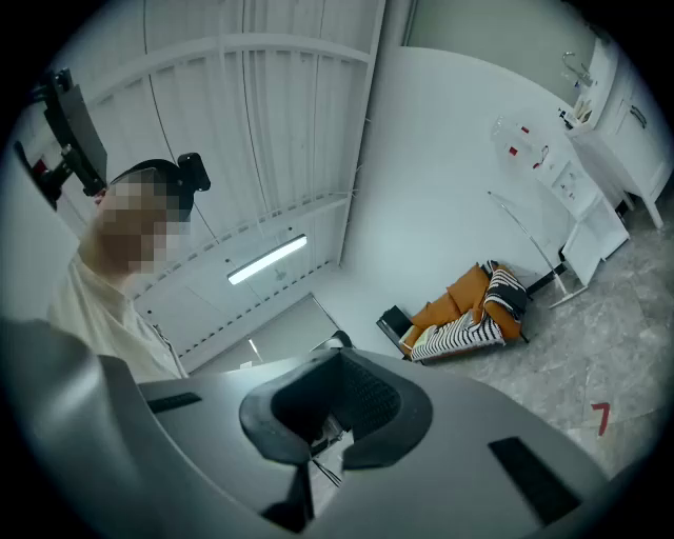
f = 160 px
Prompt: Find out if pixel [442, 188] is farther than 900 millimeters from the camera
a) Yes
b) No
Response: a

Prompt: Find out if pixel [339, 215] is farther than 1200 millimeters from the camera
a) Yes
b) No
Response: a

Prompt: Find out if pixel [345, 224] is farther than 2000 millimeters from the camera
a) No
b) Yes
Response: b

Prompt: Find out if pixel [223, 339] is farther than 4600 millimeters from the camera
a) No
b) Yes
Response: a

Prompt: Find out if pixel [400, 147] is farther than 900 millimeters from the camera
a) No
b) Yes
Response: b

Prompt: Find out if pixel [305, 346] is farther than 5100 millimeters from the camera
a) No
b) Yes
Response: a

